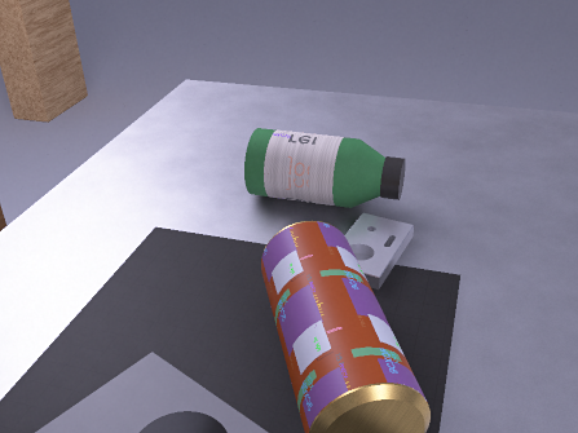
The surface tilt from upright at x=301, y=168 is 26 degrees.
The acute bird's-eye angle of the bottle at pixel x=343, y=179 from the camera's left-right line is 17 degrees.
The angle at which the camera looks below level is 32 degrees.
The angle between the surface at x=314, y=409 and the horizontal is 61 degrees.
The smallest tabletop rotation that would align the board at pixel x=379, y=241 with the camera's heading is 28 degrees.
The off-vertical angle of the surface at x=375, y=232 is 86 degrees.
